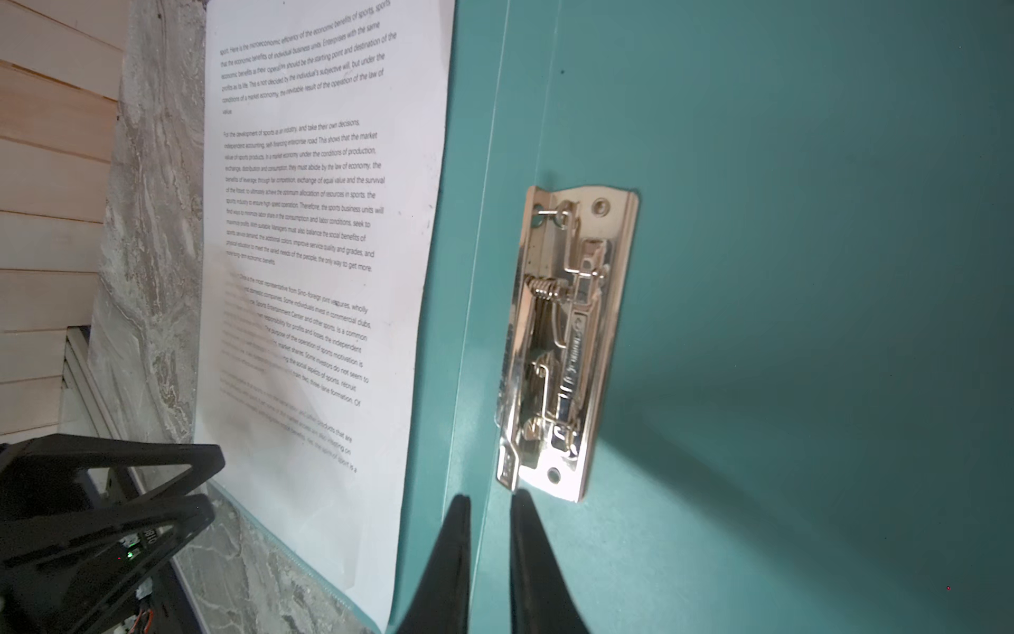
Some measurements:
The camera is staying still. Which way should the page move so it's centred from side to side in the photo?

right

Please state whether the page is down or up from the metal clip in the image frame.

up

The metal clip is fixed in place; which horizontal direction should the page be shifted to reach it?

right

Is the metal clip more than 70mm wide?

no

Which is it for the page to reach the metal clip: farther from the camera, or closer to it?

closer

